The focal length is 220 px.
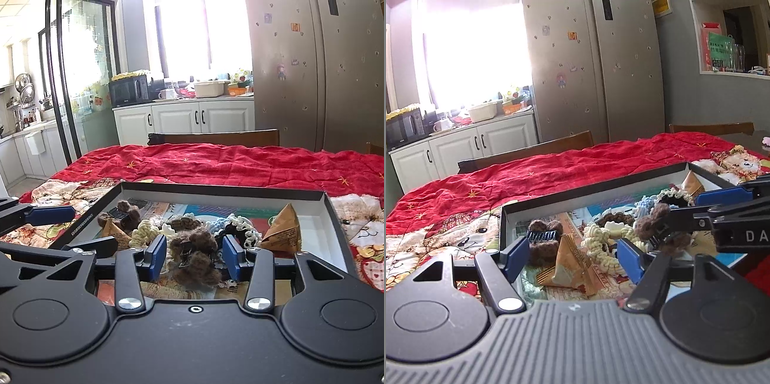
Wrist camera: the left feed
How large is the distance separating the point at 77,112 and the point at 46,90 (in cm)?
191.5

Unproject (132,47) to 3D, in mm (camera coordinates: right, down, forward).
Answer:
(-654, -1568, 1958)

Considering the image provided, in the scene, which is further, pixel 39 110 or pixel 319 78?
pixel 39 110

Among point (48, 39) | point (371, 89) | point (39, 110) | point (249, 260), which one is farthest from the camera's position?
point (39, 110)

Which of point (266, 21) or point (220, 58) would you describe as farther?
point (220, 58)

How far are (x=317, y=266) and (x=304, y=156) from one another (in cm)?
44.2

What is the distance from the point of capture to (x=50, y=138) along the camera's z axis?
7.306 ft

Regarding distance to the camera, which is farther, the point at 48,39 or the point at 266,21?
the point at 48,39

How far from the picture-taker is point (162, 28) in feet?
6.11

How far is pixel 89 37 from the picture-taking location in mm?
1662

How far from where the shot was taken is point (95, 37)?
171.6 centimetres

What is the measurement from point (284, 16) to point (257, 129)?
74.5 centimetres

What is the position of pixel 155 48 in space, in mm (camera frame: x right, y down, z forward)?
(-397, -1510, 1952)

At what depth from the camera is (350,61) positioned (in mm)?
858

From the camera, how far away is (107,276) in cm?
8.4

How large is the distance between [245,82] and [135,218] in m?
1.71

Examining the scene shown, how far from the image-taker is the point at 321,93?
3.376 ft

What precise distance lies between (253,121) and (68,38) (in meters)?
1.87

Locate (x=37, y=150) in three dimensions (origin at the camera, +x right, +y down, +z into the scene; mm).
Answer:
(-1995, -516, 2294)

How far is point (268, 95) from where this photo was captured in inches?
45.61

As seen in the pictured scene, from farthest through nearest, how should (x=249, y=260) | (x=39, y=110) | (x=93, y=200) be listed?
(x=39, y=110) > (x=93, y=200) > (x=249, y=260)

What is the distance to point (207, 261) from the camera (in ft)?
0.60

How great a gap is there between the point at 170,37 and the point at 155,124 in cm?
101.7
